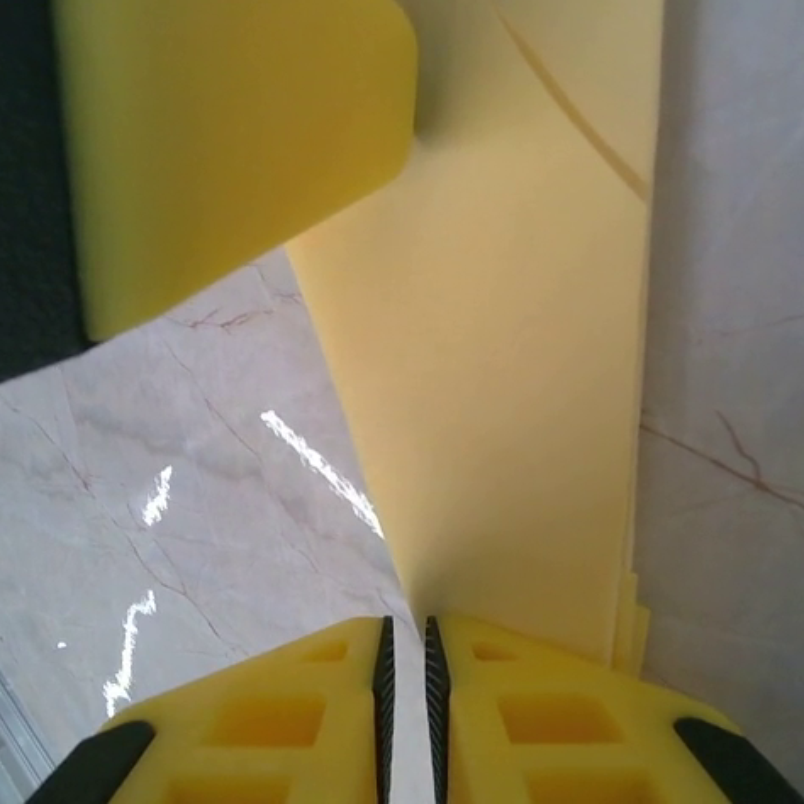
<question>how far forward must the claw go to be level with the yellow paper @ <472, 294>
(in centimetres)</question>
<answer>0.8 cm</answer>
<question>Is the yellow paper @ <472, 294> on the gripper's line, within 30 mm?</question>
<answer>No</answer>
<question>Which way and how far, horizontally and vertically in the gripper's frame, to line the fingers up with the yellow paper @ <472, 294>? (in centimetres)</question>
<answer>0.7 cm to the right, 4.9 cm up</answer>
